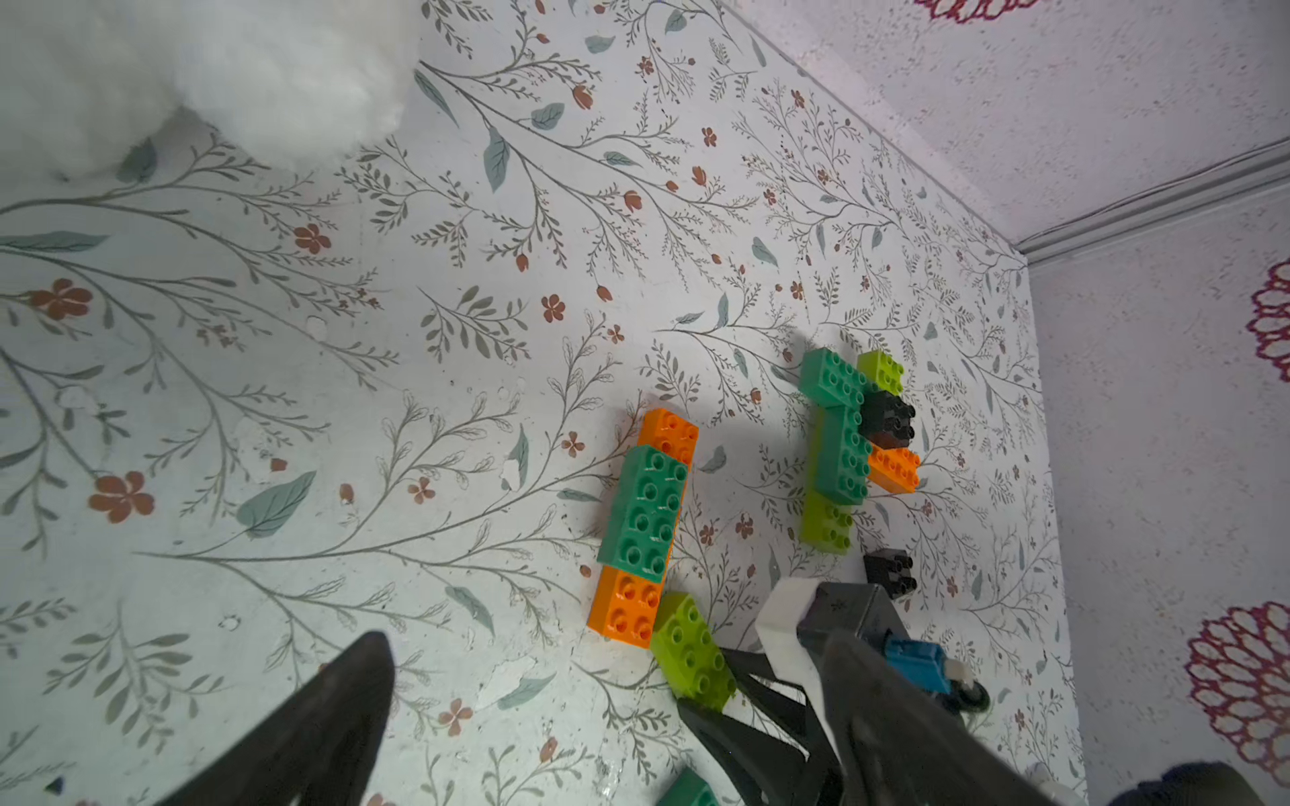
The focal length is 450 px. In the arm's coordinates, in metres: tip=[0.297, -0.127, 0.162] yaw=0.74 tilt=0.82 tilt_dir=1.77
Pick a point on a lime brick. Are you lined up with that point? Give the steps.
Lime brick: at (691, 651)
Where the gripper would land if lowered straight down: (464, 563)
Gap right in the image ≈ 0.125 m
Gap up in the image ≈ -0.050 m
Image right, in the arm's axes = (cos(yaw), sin(yaw)) = (cos(0.74), sin(0.74)) = (0.738, 0.674)
Image up, in the arm's axes = (-sin(yaw), cos(yaw)) = (-0.674, 0.738)
Move = gap right × image right + gap up × image up = 0.125 × (0.738, 0.674) + (-0.050) × (-0.674, 0.738) = (0.126, 0.047) m
New position = tip + move = (0.297, -0.127) + (0.126, 0.047) = (0.423, -0.080) m
Length of the move = √(0.126² + 0.047²) = 0.134 m
Lined up (within 0.02 m)? 0.134 ≥ 0.02, so no
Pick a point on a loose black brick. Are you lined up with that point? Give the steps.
Loose black brick: at (889, 567)
Where the gripper would land if lowered straight down: (464, 563)
Gap right in the image ≈ 0.339 m
Gap up in the image ≈ -0.022 m
Image right, in the arm's axes = (cos(yaw), sin(yaw)) = (cos(0.74), sin(0.74)) = (0.738, 0.674)
Image up, in the arm's axes = (-sin(yaw), cos(yaw)) = (-0.674, 0.738)
Move = gap right × image right + gap up × image up = 0.339 × (0.738, 0.674) + (-0.022) × (-0.674, 0.738) = (0.265, 0.212) m
New position = tip + move = (0.297, -0.127) + (0.265, 0.212) = (0.562, 0.085) m
Length of the move = √(0.265² + 0.212²) = 0.339 m
Lined up (within 0.02 m)? 0.339 ≥ 0.02, so no
